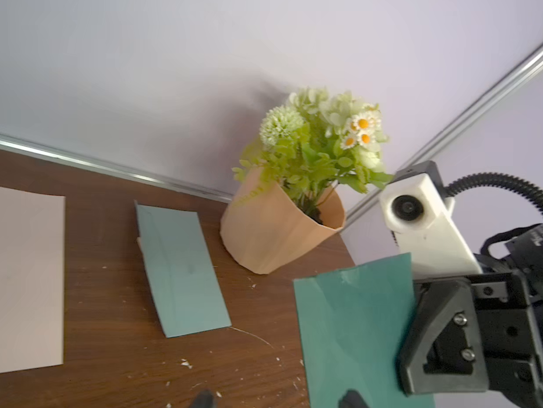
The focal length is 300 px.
[request] ok so the spot at pixel (479, 49) and the spot at pixel (103, 329), which one is further away from the camera in this shot
Answer in a sentence.
[reply] Of the spot at pixel (479, 49) and the spot at pixel (103, 329), the more distant from the viewpoint is the spot at pixel (479, 49).
[request] Who is nearer to the camera, the spot at pixel (476, 38) or the spot at pixel (428, 192)? Answer in a sentence.
[reply] Of the spot at pixel (476, 38) and the spot at pixel (428, 192), nearest the camera position is the spot at pixel (428, 192).
[request] Can you see whether the spot at pixel (409, 181) or the spot at pixel (295, 206) is farther from the camera? Answer in a sentence.
[reply] Between the spot at pixel (409, 181) and the spot at pixel (295, 206), the more distant from the lens is the spot at pixel (295, 206).
[request] How far does the spot at pixel (295, 206) sit from the spot at pixel (103, 329) in m? Round it. Answer in a sentence.
[reply] As the crow flies, the spot at pixel (103, 329) to the spot at pixel (295, 206) is 0.29 m.
[request] Quick one: depth of the spot at pixel (308, 287) in m? Round it. Answer in a sentence.
[reply] Along the camera's viewing axis, the spot at pixel (308, 287) is 0.12 m out.
[request] Please compute the straight-line distance between the spot at pixel (476, 38) and the spot at pixel (428, 192). [m] Round it. Reply in plain English.
[reply] Straight-line distance, the spot at pixel (476, 38) to the spot at pixel (428, 192): 0.57 m.
[request] What's the distance between the spot at pixel (308, 287) and the spot at pixel (479, 49) in m? Round it. Answer in a sentence.
[reply] A string stretched from the spot at pixel (308, 287) to the spot at pixel (479, 49) would measure 0.72 m.
